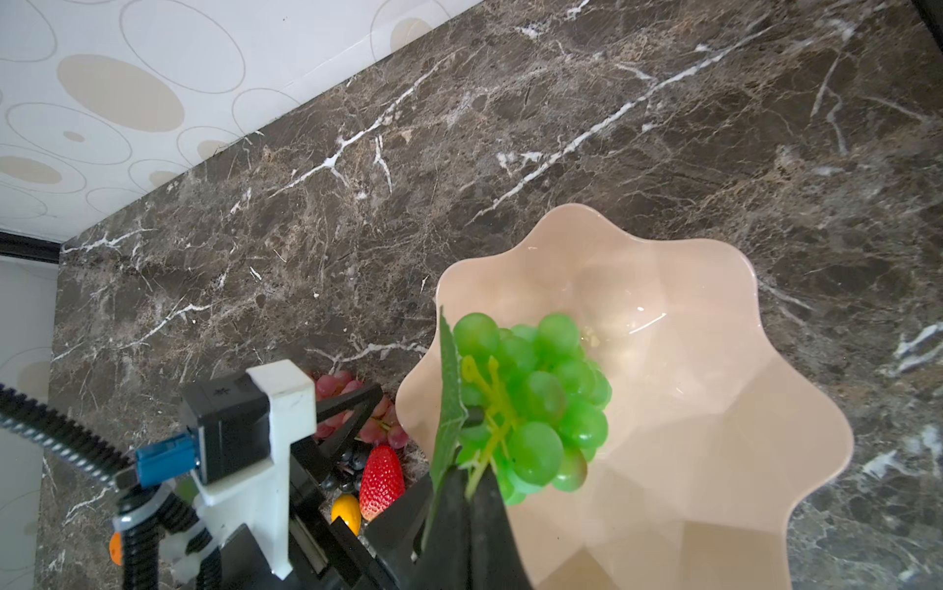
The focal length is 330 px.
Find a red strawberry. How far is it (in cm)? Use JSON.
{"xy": [384, 486], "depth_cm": 28.1}
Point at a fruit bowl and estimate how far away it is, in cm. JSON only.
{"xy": [728, 437], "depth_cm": 20.5}
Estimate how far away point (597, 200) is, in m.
0.283
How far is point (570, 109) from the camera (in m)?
0.303
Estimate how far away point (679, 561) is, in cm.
19.8
